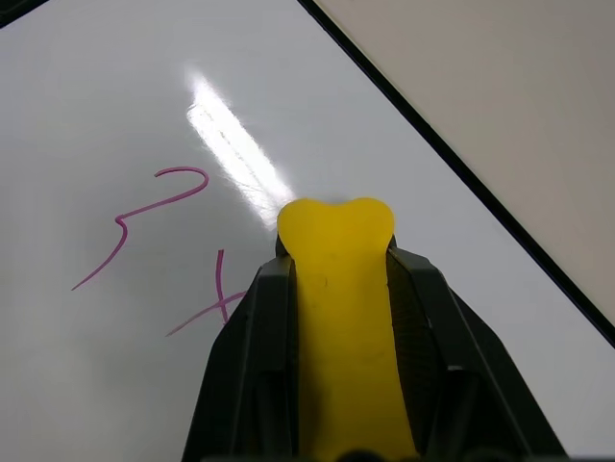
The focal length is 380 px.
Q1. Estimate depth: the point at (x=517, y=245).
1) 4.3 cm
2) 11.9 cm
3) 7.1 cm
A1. 2) 11.9 cm

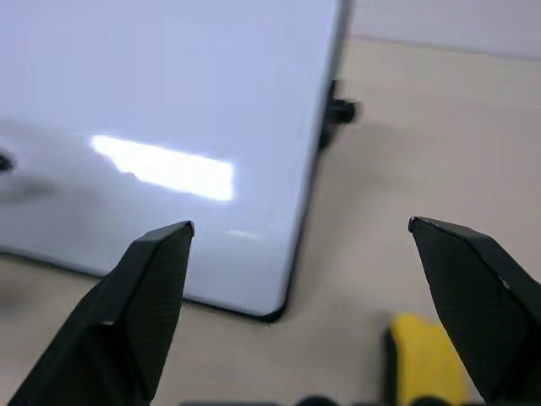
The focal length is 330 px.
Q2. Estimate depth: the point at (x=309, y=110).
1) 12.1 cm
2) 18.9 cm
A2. 2) 18.9 cm

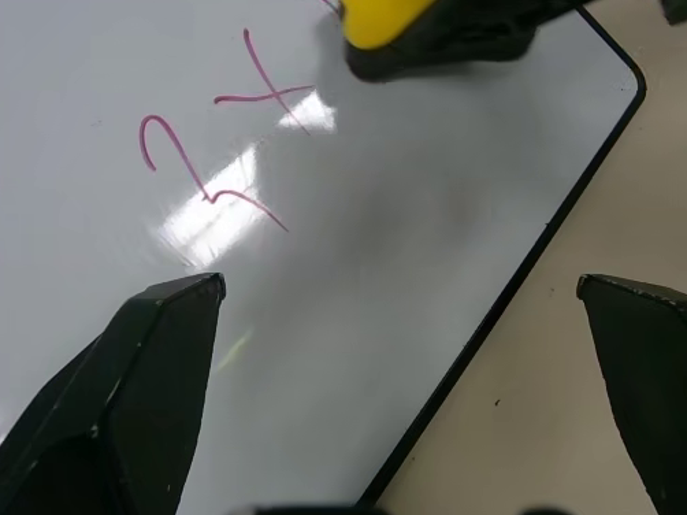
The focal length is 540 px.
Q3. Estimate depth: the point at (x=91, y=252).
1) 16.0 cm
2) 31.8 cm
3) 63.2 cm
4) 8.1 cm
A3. 1) 16.0 cm

